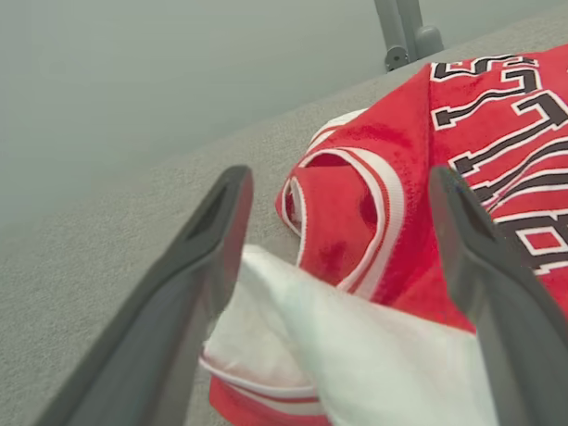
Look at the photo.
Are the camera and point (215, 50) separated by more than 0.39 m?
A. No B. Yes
B
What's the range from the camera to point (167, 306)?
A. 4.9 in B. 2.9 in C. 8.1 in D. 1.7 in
B
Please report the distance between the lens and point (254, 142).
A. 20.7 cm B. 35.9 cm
B
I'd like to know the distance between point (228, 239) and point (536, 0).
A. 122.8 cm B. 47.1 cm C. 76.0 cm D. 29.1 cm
C
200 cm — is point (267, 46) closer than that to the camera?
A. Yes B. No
A
